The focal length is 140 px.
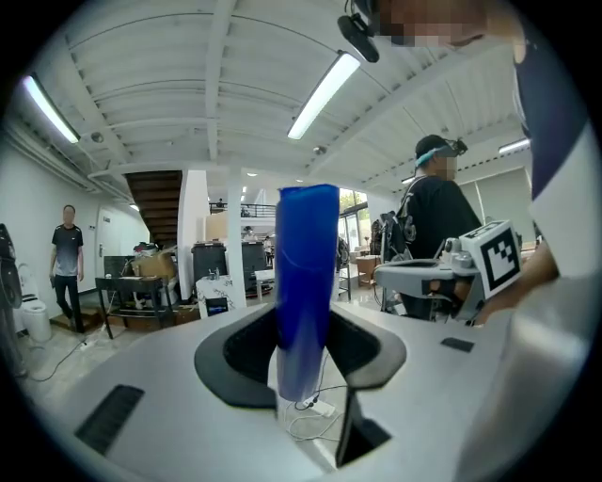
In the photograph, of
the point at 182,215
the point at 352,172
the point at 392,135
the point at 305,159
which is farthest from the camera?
the point at 352,172

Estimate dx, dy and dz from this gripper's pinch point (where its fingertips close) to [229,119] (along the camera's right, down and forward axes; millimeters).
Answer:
(-846, -1482, 1259)

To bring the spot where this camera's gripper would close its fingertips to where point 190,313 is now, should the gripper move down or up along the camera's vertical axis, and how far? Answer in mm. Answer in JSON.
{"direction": "down", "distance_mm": 1118}

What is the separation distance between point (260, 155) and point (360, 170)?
82.80 inches

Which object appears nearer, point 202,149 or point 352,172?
point 202,149

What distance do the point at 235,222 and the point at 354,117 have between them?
7.300ft

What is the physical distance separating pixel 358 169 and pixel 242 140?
7.719 feet

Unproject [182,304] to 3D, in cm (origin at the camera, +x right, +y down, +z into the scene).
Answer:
(-180.9, 111.2, 173.9)

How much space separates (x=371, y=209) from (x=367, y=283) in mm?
2220

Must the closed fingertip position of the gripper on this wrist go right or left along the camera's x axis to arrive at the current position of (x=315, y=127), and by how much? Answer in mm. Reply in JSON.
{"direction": "right", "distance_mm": 236}

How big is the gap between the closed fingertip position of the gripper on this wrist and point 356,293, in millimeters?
3155

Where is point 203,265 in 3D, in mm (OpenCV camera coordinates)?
(-1518, 513, 2019)

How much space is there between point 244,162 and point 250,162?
112 mm

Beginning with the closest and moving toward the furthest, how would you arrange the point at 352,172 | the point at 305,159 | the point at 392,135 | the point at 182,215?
1. the point at 392,135
2. the point at 182,215
3. the point at 305,159
4. the point at 352,172

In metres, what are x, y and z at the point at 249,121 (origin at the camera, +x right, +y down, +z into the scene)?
(-0.611, -1.434, 1.479)

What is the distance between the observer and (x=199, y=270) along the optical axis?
1.978 meters

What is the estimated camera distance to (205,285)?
1.500m

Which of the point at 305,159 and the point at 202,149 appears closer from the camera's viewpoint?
the point at 202,149

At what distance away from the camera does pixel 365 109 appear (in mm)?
1295

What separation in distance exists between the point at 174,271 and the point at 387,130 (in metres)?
3.982

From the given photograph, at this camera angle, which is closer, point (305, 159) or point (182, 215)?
point (182, 215)

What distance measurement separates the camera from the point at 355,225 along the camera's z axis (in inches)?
176.74

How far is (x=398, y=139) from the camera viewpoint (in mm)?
1729

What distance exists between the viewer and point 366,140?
1.859m

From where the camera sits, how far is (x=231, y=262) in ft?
6.573

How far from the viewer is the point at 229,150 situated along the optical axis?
197.1 centimetres

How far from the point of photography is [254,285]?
2.403 m
